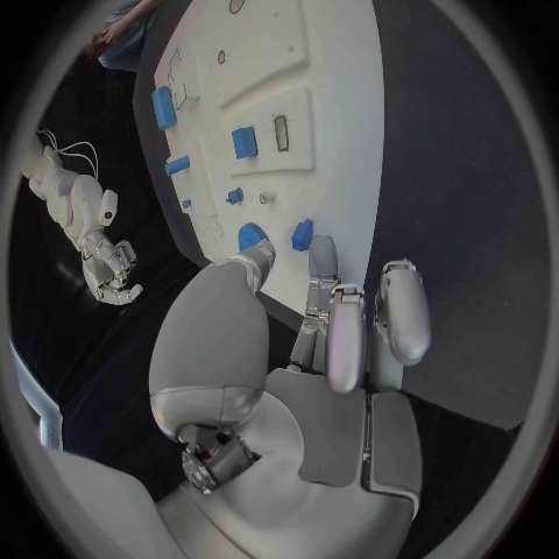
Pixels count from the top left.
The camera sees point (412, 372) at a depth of 6.0 inches.
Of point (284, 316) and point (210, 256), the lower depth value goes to point (284, 316).
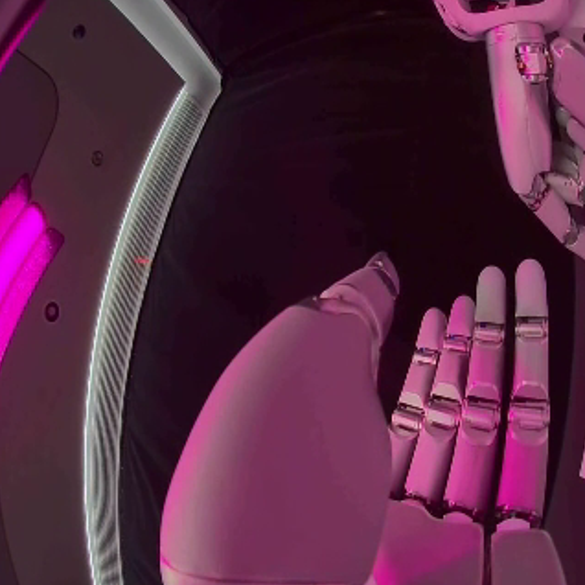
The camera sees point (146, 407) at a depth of 38.7 inches.
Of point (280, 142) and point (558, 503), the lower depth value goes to point (558, 503).
